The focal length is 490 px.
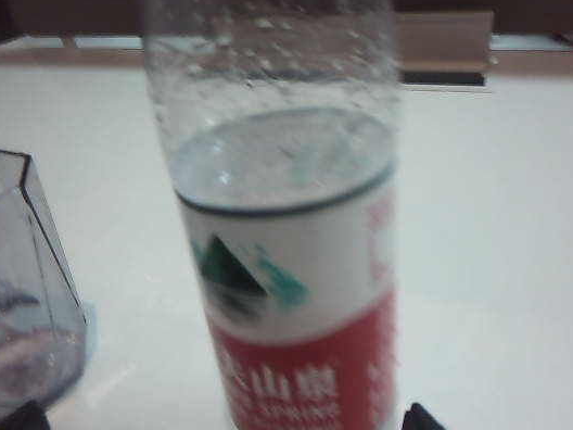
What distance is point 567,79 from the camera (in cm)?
52.7

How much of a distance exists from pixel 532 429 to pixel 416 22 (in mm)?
517

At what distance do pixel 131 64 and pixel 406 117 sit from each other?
459 millimetres

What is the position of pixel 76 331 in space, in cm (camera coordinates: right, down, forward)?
(-10.0, 5.5, 23.1)

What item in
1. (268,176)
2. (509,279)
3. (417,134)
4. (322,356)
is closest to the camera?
(268,176)

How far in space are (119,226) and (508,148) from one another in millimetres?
310

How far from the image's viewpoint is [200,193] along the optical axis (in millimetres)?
115

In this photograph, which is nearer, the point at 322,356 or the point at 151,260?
the point at 322,356

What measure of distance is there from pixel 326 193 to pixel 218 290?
4.0 centimetres

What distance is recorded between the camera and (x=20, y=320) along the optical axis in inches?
7.88

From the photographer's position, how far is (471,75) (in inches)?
22.29

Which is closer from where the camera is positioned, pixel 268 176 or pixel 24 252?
pixel 268 176

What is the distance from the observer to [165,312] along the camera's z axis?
0.272 m

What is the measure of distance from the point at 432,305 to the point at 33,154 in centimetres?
40.9

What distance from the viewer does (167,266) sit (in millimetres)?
308

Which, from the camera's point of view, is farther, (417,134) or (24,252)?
(417,134)

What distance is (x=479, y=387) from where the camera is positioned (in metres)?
0.215

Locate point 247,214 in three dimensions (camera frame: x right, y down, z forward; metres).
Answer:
(-0.009, 0.000, 0.112)

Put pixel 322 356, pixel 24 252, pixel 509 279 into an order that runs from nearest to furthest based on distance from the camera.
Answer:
1. pixel 322 356
2. pixel 24 252
3. pixel 509 279

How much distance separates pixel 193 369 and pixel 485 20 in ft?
1.741

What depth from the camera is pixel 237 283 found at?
4.85 inches

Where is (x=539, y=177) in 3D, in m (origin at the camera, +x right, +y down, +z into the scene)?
(0.182, -0.027, 0.363)

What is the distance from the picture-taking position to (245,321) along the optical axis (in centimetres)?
12.9
